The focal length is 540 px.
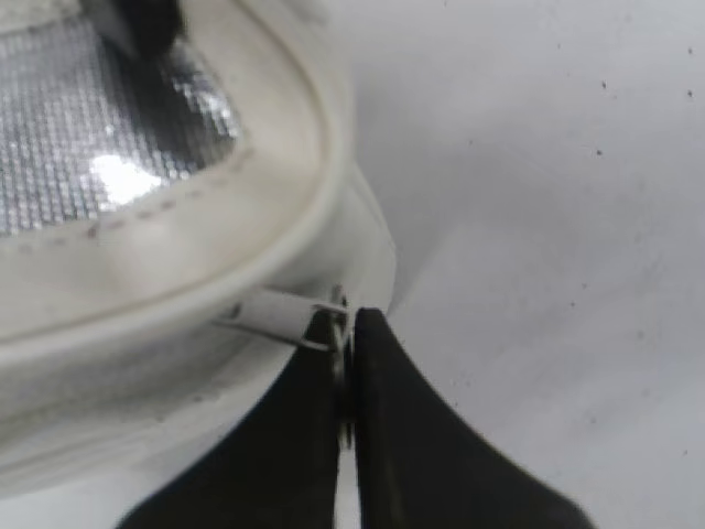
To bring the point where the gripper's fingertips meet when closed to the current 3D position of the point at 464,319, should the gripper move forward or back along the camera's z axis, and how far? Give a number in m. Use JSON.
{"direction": "forward", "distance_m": 0.056}

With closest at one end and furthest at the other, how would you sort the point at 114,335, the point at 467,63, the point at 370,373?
the point at 114,335 → the point at 370,373 → the point at 467,63

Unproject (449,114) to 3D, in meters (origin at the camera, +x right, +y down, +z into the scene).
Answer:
(0.034, -0.047, 0.194)

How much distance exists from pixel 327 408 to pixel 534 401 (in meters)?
0.11

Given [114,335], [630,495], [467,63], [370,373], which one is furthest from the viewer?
[467,63]

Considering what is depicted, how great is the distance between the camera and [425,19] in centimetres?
20.3

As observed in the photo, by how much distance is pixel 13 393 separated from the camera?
0.06 meters

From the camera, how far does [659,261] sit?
0.17 m

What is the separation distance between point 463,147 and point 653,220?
0.07m

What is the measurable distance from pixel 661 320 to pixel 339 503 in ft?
0.38

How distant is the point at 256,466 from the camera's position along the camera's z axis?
67 mm

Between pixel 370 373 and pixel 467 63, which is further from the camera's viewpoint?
pixel 467 63

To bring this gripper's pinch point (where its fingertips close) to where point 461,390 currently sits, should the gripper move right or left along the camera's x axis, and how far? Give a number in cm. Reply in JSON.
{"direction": "right", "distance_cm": 3.5}

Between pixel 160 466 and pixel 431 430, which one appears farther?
pixel 160 466

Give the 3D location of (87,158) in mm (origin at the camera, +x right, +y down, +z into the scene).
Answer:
(-34, -11, 69)

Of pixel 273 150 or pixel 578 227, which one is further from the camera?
pixel 578 227

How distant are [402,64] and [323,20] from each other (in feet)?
0.12

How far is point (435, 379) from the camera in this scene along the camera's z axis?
0.17 metres

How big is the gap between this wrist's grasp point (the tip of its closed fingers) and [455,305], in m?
0.07

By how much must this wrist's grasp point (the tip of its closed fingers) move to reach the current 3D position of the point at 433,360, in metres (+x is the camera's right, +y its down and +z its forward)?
(0.027, 0.012, 0.054)

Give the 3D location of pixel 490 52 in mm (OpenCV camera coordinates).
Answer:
(49, -70, 197)

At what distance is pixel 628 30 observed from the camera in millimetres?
191

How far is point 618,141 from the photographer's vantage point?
18.3 centimetres

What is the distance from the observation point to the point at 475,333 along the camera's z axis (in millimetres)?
176

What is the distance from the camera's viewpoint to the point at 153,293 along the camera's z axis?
2.46 inches

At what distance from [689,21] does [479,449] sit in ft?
0.61

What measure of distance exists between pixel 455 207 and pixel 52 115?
5.34 inches
